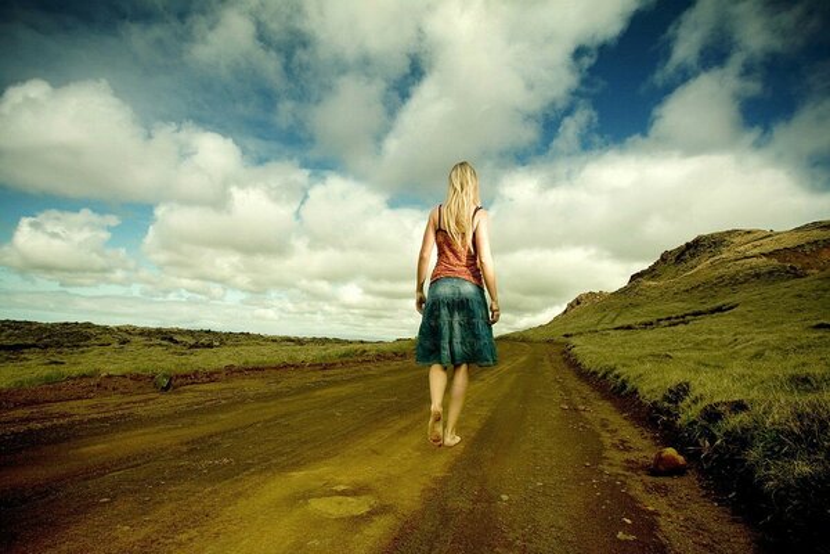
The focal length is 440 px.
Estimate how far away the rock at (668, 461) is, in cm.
458.2
